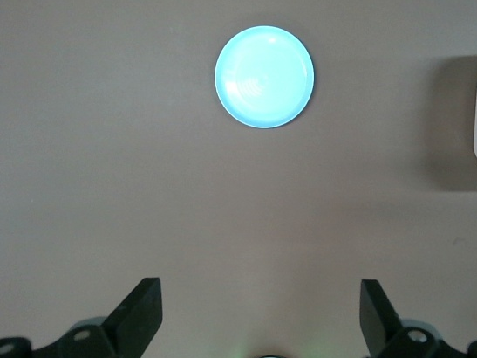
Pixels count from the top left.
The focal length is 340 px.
Looking at the blue plate, how wide is it? Give it in centimeters.
=> 18.3
Find the distance between the blue plate and the camera. Give it in centimeters.
=> 63.6
